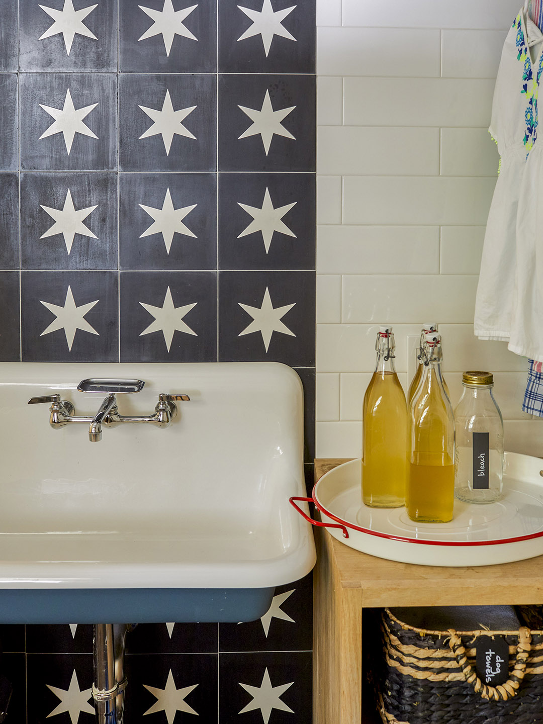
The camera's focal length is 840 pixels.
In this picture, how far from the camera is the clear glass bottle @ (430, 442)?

Roughly 1413 millimetres.

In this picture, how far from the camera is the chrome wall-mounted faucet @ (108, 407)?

Roughly 1612 millimetres.

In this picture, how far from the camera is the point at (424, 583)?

Roughly 1280 millimetres.

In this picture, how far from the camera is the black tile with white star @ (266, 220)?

Roughly 1714 millimetres.

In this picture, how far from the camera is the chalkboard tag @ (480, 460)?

Roughly 1486 millimetres.

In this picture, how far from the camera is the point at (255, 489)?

Roughly 1705 millimetres.

